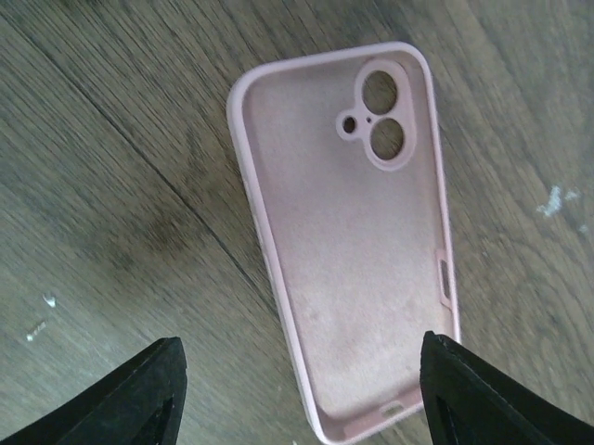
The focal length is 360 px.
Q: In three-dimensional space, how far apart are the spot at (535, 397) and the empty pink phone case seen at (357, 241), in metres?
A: 0.091 metres
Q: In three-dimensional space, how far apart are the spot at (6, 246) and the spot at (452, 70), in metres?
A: 0.172 metres
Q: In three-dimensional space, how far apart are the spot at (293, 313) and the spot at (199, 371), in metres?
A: 0.041 metres
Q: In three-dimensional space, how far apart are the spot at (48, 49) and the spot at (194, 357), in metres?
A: 0.108 metres
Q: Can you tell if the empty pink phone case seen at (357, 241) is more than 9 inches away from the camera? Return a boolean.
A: false
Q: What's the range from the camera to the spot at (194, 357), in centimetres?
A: 13.3 centimetres
